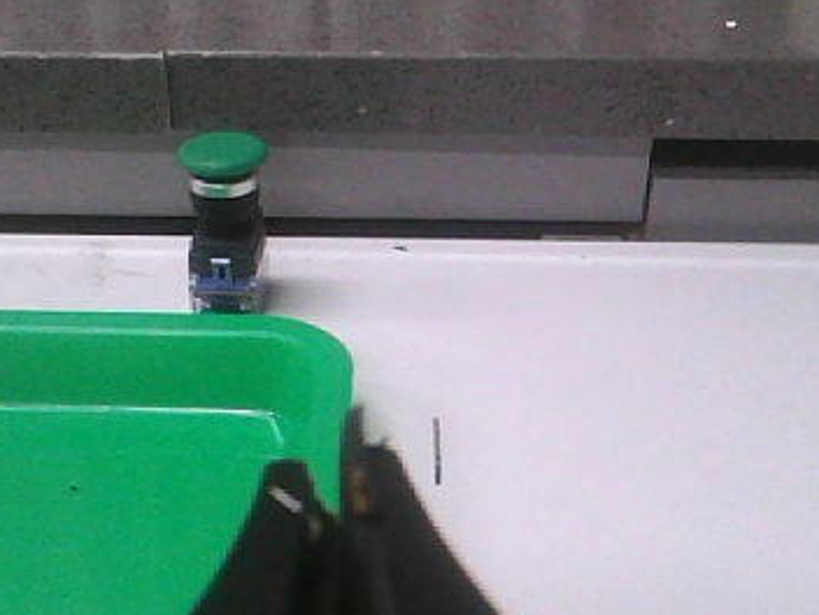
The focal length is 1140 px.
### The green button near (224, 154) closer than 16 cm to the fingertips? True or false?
false

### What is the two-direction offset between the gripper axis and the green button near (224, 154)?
4.2 cm left, 6.3 cm down

